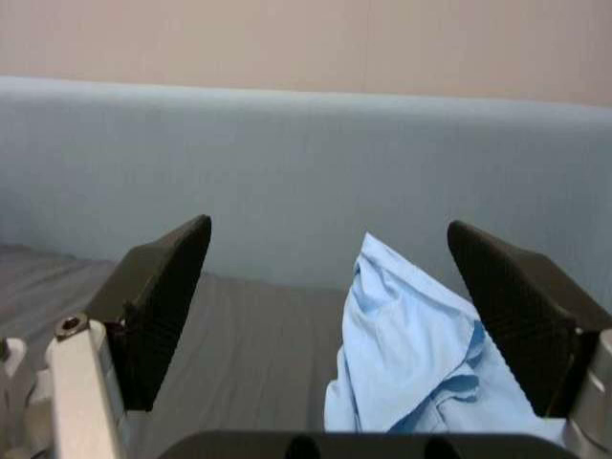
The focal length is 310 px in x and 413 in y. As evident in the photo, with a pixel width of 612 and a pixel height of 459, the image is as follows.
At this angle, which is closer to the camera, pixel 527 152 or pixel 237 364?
pixel 237 364

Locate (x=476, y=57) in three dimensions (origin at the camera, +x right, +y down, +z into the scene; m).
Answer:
(0.455, -0.341, 0.801)

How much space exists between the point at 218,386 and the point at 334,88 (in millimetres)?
656

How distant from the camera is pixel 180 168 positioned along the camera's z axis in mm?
821

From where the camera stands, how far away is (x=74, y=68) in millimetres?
930

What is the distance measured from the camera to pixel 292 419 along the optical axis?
0.41m

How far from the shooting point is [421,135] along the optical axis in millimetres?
733

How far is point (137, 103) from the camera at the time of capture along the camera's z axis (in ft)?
2.66

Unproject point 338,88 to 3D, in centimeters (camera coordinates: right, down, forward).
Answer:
(10.1, -29.9, 85.9)

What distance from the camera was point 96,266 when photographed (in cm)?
78.1

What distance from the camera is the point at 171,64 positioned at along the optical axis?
2.935ft

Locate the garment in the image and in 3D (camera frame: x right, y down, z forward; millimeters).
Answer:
(411, 344), at (161, 124, 456)

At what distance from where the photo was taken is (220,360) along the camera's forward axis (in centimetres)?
50.4

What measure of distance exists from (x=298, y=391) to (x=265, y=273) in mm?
398

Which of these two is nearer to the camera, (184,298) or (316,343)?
(184,298)

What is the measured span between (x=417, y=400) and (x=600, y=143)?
0.68 metres

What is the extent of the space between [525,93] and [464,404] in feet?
2.37

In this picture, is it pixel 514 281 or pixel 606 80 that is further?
pixel 606 80
